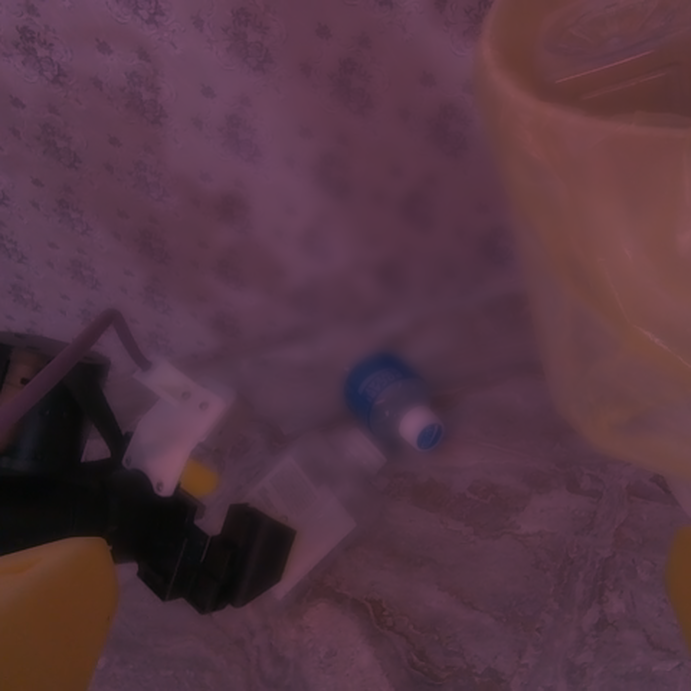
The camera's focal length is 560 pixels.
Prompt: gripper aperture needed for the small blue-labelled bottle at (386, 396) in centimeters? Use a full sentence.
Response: The small blue-labelled bottle at (386, 396) has a width of 6.3cm.

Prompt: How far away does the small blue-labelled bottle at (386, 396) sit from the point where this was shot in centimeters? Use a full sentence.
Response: The range from the camera to the small blue-labelled bottle at (386, 396) is 45.9cm.

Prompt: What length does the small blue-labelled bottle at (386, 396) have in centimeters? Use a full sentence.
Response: A ruler laid along the small blue-labelled bottle at (386, 396) would read about 9.7cm.

